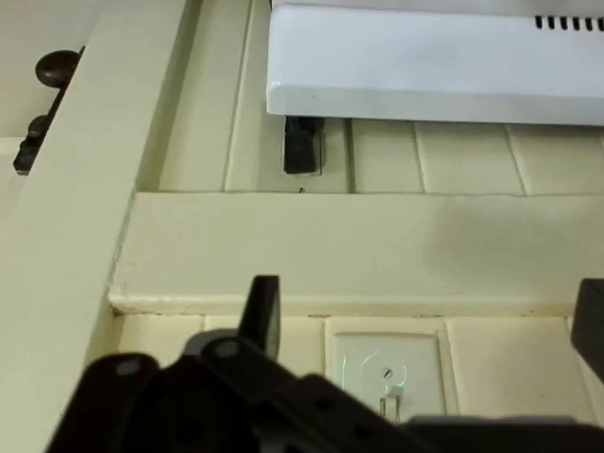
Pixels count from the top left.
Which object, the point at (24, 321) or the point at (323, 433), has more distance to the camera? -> The point at (24, 321).
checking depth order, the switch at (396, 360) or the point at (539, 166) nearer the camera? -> The switch at (396, 360).
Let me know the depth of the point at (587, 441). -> Around 0.089 m.
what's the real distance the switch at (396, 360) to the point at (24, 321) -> Around 0.243 m.
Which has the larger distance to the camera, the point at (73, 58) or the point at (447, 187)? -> The point at (73, 58).
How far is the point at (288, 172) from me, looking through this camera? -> Around 0.455 m.
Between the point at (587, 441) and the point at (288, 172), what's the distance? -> Around 0.379 m.
